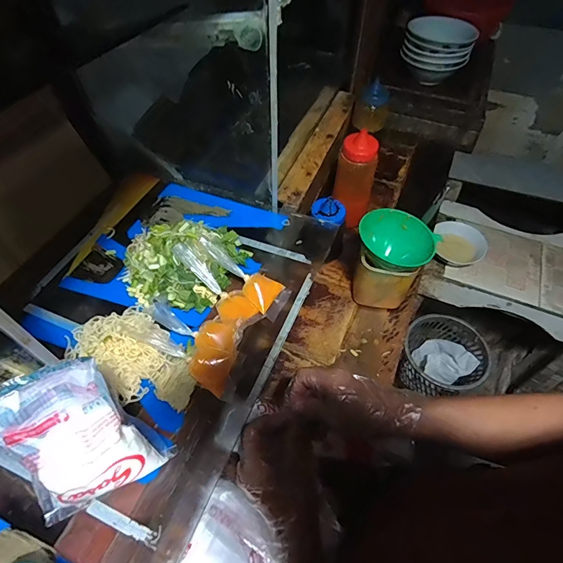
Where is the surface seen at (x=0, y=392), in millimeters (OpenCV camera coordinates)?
(-219, 86, 301)

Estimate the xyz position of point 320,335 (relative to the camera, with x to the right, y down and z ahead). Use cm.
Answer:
(6.4, 8.9, 63.6)

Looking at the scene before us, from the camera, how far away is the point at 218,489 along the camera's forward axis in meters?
0.481

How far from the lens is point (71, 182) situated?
0.609 m

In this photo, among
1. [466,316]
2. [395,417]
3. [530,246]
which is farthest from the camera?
[466,316]

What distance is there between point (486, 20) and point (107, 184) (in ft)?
3.995

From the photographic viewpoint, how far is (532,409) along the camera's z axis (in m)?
0.375

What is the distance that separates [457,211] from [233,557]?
3.701 feet

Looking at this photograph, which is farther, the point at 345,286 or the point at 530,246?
the point at 530,246

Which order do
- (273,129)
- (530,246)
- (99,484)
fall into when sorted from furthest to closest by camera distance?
(530,246)
(273,129)
(99,484)

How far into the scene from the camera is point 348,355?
616 millimetres

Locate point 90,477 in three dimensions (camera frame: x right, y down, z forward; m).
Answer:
(-0.165, 0.170, 0.336)

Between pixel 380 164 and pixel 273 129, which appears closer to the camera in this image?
pixel 273 129

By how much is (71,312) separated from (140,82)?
0.475 metres

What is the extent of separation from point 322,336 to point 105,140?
49.5 centimetres

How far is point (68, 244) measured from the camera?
0.612 meters

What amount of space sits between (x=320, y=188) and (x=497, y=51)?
2.955 ft

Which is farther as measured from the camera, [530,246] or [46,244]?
[530,246]

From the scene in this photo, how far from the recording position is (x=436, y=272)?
109.6 cm

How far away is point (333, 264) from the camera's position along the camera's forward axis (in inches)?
28.64

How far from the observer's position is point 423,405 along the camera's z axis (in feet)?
1.319

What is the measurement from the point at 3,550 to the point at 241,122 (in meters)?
0.671

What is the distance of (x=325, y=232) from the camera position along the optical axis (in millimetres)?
587
